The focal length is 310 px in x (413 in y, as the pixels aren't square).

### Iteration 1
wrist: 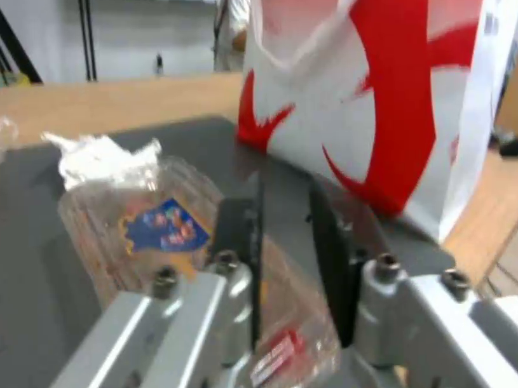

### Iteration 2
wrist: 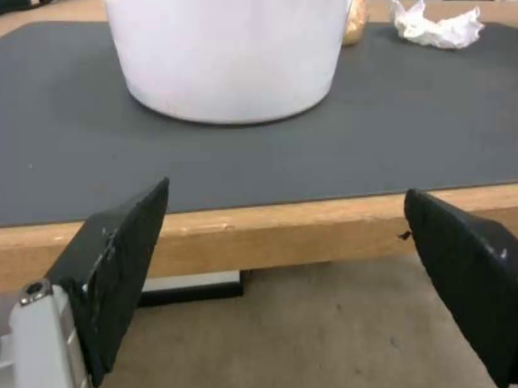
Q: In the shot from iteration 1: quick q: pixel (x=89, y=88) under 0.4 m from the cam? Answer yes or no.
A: No.
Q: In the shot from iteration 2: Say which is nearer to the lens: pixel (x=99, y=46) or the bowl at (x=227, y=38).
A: The bowl at (x=227, y=38).
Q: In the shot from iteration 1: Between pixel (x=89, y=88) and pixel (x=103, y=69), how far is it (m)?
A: 2.372 m.
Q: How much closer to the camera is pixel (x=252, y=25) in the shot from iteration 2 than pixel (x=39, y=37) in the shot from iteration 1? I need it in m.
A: 2.110 m.
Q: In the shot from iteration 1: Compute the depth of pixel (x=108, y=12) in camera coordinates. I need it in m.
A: 2.514 m.
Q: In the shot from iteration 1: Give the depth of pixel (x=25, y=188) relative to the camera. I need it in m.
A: 0.299 m.
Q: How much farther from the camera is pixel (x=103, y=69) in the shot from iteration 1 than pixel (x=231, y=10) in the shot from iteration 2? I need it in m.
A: 2.444 m.
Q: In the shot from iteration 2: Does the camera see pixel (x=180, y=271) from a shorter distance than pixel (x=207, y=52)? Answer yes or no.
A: Yes.
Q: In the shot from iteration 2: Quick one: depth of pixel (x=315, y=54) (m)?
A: 0.231 m.
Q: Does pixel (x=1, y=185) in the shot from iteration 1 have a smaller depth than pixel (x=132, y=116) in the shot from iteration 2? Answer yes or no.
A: No.
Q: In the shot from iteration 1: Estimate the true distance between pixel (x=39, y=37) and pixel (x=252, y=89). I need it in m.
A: 2.630 m.
